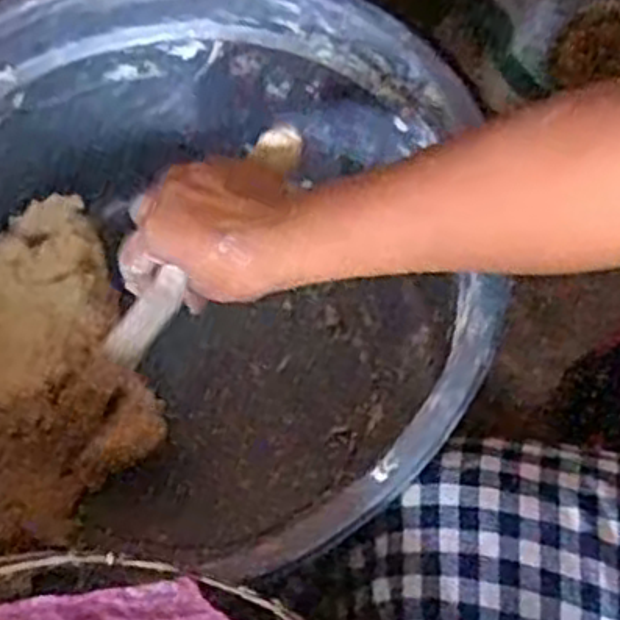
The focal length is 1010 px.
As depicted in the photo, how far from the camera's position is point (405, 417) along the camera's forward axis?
0.71m

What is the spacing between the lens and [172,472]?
0.69 meters

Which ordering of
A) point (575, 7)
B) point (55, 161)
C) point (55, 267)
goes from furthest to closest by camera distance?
point (575, 7), point (55, 161), point (55, 267)

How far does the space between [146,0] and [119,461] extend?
296mm

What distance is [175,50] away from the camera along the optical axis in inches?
28.29

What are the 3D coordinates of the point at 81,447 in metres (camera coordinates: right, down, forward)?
(-0.149, 0.091, 0.668)

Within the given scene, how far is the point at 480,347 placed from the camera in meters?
0.52

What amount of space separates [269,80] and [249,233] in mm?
224

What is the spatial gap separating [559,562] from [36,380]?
36.4 centimetres

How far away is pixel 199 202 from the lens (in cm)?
54.2

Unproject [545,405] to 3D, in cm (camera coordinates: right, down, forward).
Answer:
(16.4, 6.6, 69.3)

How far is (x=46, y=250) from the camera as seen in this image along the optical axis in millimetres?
693

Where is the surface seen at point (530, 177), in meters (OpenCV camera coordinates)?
(0.095, -0.056, 0.443)

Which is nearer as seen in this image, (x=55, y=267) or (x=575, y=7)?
(x=55, y=267)

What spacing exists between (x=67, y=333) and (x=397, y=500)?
286 mm

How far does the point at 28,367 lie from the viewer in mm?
664

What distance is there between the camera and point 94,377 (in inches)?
26.59

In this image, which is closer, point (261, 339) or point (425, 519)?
point (425, 519)

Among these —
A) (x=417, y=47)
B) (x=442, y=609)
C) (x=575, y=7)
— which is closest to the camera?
(x=442, y=609)

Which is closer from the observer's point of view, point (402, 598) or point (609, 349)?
point (402, 598)

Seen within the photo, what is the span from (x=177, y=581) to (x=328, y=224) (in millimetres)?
187

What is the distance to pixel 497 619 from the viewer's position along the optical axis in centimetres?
44.7

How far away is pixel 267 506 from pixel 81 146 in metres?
0.29
